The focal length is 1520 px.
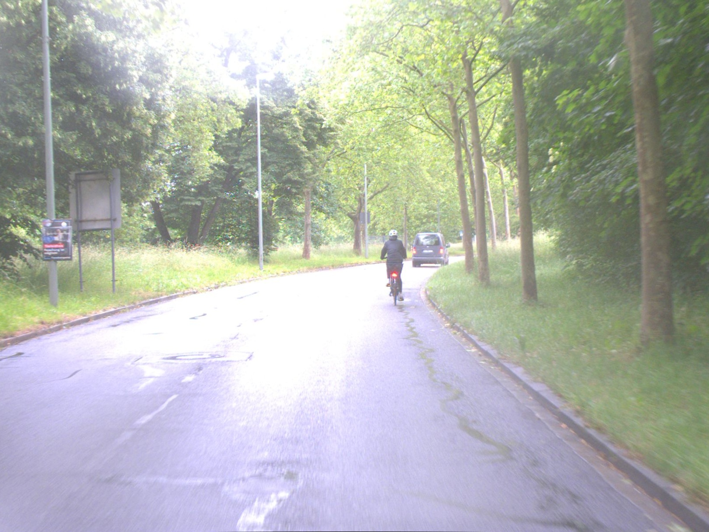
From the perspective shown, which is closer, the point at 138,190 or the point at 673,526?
the point at 673,526

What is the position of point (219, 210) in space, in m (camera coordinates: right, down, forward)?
(-7.12, -2.90, 79.78)

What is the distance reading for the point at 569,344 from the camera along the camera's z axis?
18.7m

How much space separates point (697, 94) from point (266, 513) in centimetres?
1045

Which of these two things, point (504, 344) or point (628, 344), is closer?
point (628, 344)

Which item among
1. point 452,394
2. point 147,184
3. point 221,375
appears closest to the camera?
point 452,394

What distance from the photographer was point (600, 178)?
2422 cm

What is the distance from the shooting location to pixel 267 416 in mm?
13477

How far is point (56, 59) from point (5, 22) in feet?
5.31

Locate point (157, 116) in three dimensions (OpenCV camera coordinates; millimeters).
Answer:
(-5029, -3802, 38781)

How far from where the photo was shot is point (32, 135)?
4232cm

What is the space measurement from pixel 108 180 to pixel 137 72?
114 inches

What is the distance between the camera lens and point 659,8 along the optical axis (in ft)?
52.8

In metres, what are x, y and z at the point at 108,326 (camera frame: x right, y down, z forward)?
(-4.67, 1.14, 28.76)

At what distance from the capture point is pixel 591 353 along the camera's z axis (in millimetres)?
17759

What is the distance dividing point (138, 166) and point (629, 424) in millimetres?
30639

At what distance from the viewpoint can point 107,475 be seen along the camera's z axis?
10.1 meters

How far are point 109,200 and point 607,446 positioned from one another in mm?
28967

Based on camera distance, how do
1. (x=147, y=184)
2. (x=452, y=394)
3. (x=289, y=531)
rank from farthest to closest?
(x=147, y=184), (x=452, y=394), (x=289, y=531)

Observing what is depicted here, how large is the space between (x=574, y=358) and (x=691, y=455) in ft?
21.5

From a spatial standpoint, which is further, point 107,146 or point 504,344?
point 107,146

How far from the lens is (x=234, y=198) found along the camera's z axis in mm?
79614

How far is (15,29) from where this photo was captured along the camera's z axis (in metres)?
35.4
